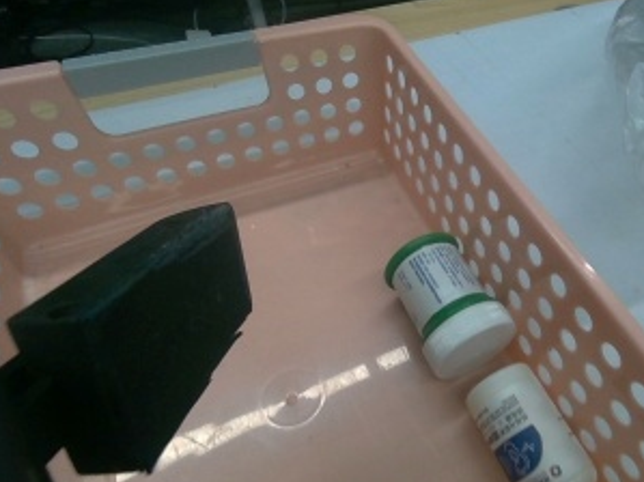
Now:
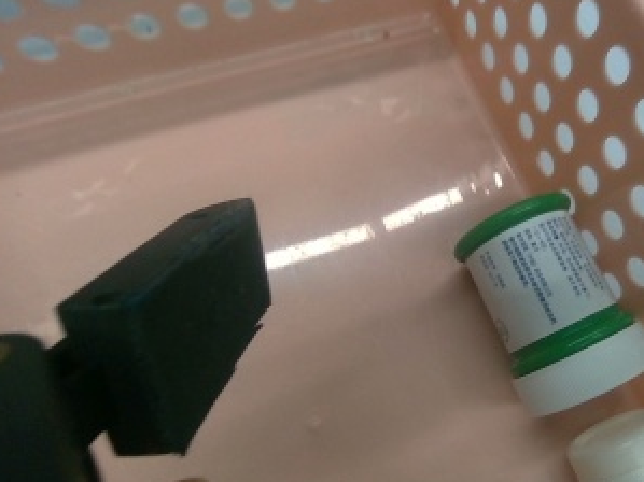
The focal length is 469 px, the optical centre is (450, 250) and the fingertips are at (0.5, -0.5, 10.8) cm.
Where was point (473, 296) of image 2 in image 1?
[404, 315]
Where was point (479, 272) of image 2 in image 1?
[399, 287]
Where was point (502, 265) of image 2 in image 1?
[410, 276]
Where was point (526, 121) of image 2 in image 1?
[431, 201]
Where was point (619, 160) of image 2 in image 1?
[471, 205]
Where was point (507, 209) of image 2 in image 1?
[410, 243]
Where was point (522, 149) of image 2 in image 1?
[433, 220]
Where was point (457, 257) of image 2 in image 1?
[388, 283]
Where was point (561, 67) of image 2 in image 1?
[438, 163]
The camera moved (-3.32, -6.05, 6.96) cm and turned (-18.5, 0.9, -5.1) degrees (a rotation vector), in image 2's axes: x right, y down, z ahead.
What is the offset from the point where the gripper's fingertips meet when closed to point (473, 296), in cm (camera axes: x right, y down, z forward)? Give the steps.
Match in image 1: (404, 315)
Lens distortion: small
Corrected for the turn = (404, 315) rotated by (18.5, -0.9, 5.1) degrees = (397, 158)
Disparity in y = 158 - 296 = -138 px
Pixels from centre = 158 - 250 = -92 px
Depth = (focal length * move down - pixels from centre * move ahead) / disparity = (469 * (-6.05) - (-92) * 6.96) / (-138) = (-2837.45 - (-640.32)) / (-138) = -2197.13 / (-138) = 15.9 cm
Right of the camera = (x - centre x) * depth / focal length = (473 - 450) * 15.9 / 469 = 0.8 cm
Down from the camera = (y - centre y) * depth / focal length = (296 - 250) * 15.9 / 469 = 1.6 cm
From the fingertips = (right, down, depth) - fingertips = (0.8, 1.6, 15.9) - (0.5, -0.5, 10.8) = (0.3, 2.1, 5.1) cm
Between the fingers? no
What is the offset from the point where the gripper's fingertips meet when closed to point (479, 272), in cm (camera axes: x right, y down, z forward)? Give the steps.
Match in image 1: (399, 287)
Lens distortion: small
Corrected for the turn = (399, 287) rotated by (18.5, -0.9, 5.1) degrees = (394, 128)
Disparity in y = 128 - 272 = -144 px
Pixels from centre = 128 - 250 = -122 px
Depth = (focal length * move down - pixels from centre * move ahead) / disparity = (469 * (-6.05) - (-122) * 6.96) / (-144) = (-2837.45 - (-849.12)) / (-144) = -1988.33 / (-144) = 13.8 cm
Right of the camera = (x - centre x) * depth / focal length = (479 - 450) * 13.8 / 469 = 0.9 cm
Down from the camera = (y - centre y) * depth / focal length = (272 - 250) * 13.8 / 469 = 0.6 cm
From the fingertips = (right, down, depth) - fingertips = (0.9, 0.6, 13.8) - (0.5, -0.5, 10.8) = (0.4, 1.1, 3.0) cm
Between the fingers? no
